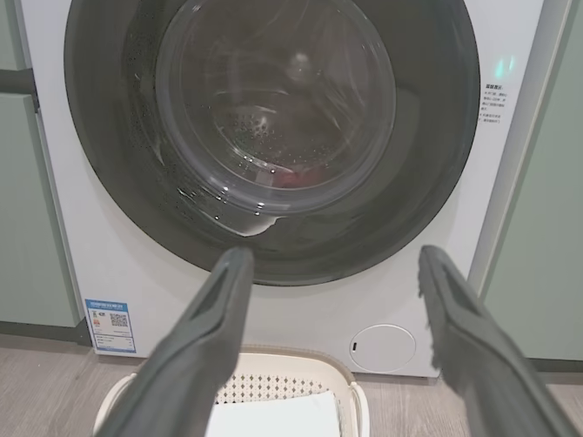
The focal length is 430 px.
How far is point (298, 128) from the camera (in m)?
0.582
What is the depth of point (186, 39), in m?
0.525
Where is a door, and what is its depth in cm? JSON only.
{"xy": [438, 109], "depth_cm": 51.7}
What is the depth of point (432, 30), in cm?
48.2
